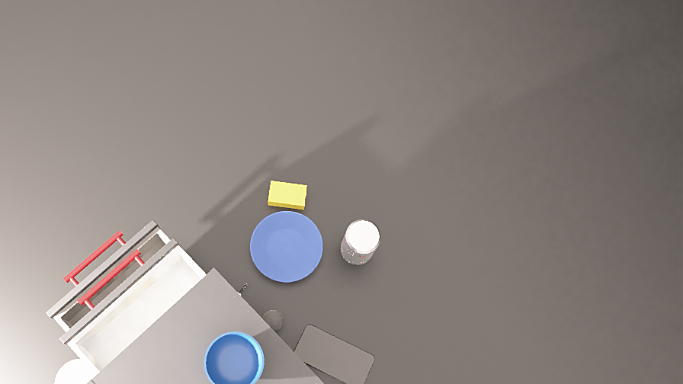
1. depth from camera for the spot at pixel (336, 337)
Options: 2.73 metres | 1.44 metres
1.44 metres
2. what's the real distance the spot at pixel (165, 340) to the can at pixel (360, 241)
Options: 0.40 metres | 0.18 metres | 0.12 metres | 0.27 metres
0.40 metres
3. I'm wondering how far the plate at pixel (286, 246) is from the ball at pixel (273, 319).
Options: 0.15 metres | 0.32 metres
0.15 metres
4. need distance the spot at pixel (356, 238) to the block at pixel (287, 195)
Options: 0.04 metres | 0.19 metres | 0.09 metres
0.19 metres
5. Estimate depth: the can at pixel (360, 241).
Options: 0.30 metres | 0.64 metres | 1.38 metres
1.38 metres
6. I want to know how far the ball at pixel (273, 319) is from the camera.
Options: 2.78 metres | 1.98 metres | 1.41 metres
1.41 metres
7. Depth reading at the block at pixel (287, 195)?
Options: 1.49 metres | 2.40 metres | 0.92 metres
1.49 metres
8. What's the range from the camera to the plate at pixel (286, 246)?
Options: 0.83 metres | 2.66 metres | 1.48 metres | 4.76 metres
1.48 metres
